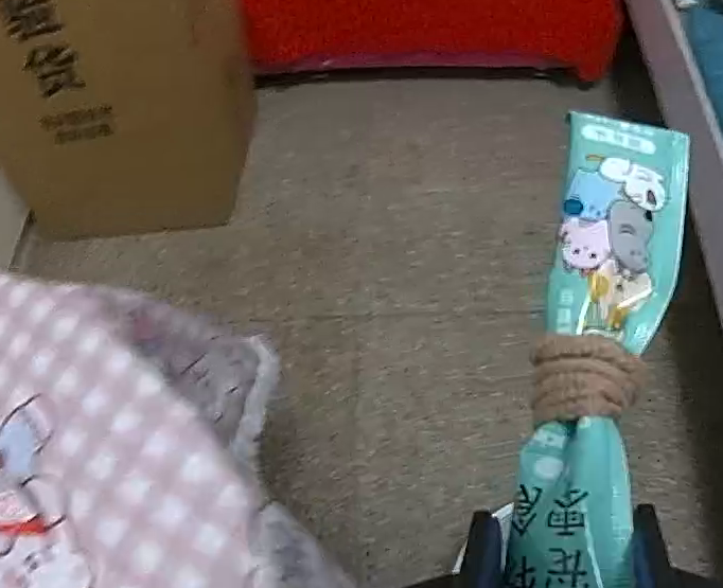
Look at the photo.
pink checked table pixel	<56, 505>
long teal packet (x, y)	<591, 462>
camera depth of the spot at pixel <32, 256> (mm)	1301
